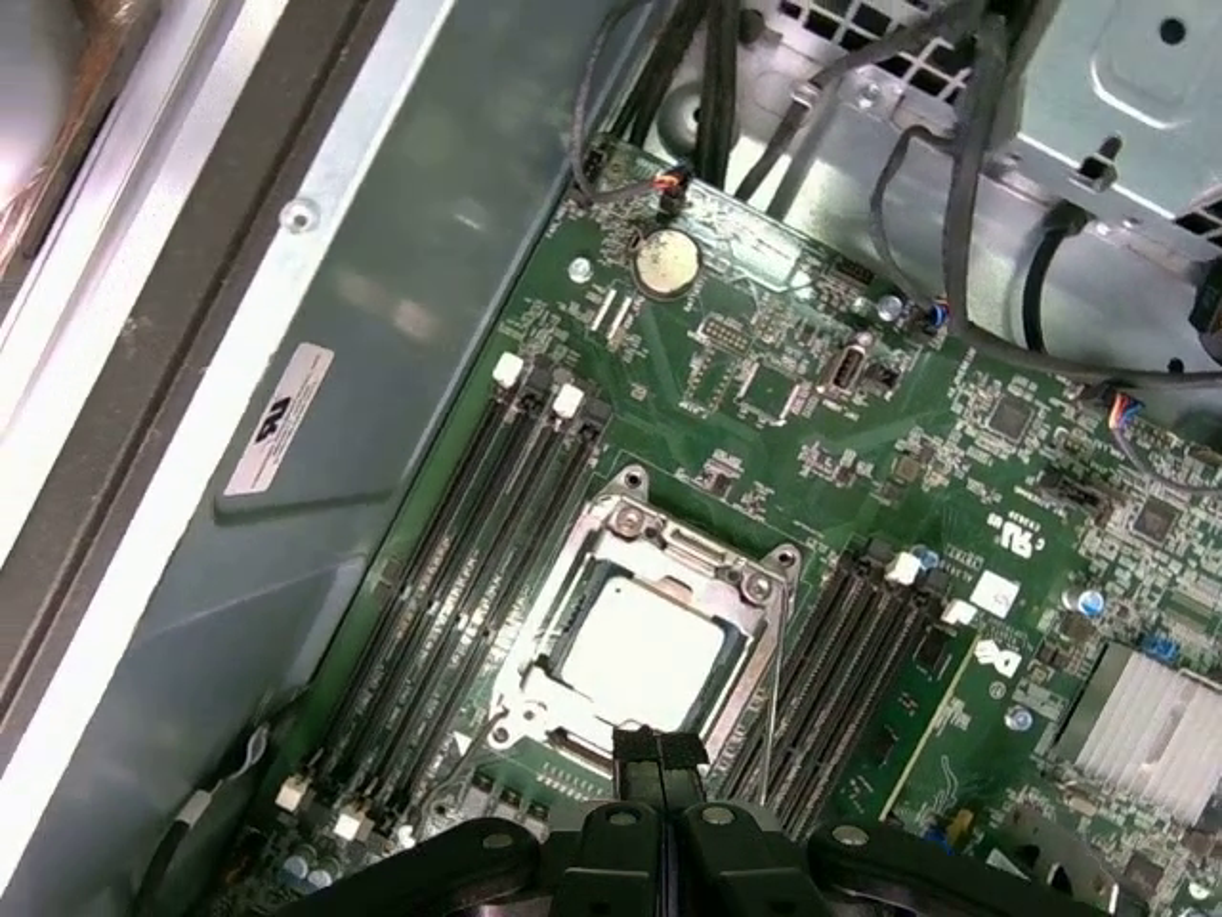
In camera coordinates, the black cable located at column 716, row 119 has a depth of 25.3 centimeters.
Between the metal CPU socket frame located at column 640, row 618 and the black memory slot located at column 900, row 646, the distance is 8.4 centimeters.
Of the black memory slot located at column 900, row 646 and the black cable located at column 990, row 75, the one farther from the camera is the black memory slot.
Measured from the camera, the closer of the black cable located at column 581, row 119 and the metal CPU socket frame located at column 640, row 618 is the black cable.
